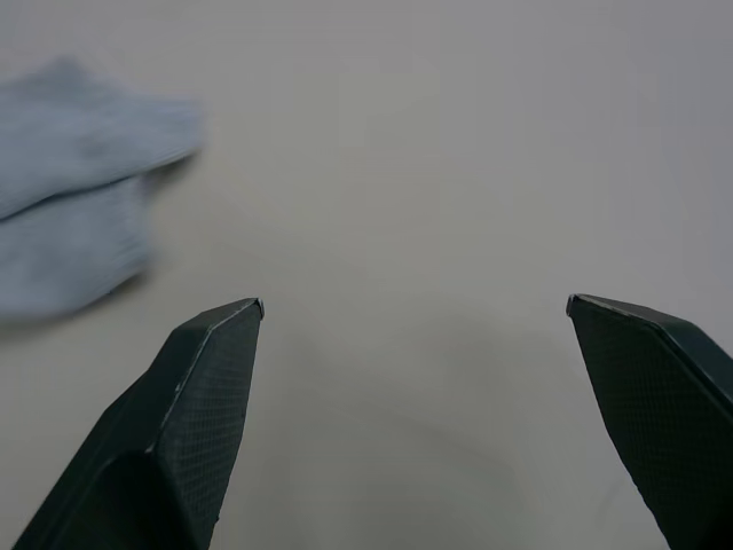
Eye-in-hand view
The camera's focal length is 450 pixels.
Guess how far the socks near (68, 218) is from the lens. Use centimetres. 16.5
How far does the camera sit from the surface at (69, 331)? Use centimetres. 13.9
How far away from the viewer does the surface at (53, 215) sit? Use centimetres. 16.5
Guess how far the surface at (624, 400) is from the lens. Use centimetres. 7.7
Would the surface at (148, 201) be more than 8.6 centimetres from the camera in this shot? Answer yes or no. yes
